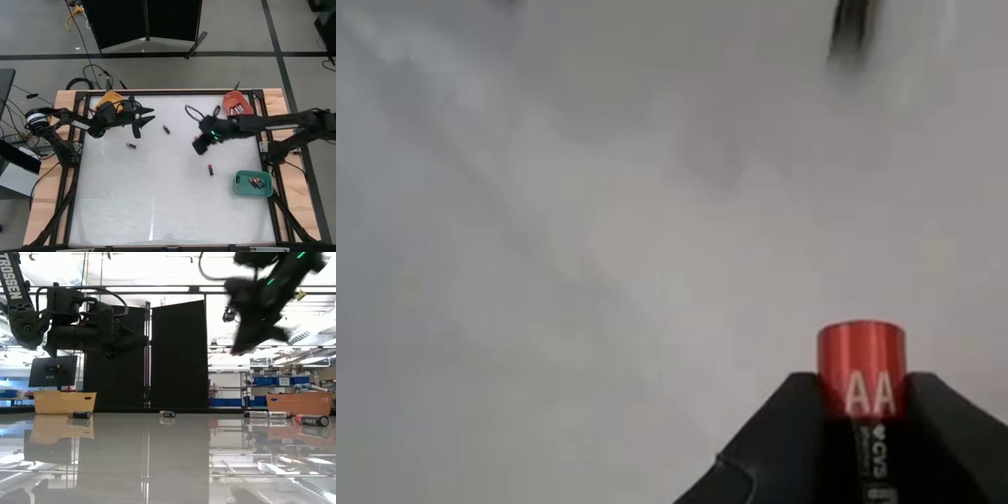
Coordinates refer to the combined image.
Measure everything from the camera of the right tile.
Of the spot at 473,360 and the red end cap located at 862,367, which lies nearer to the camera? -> The red end cap located at 862,367 is closer.
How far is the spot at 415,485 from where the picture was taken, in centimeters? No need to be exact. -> About 30 centimeters from the camera.
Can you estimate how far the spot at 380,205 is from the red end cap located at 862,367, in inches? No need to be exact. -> It's about 12 inches.
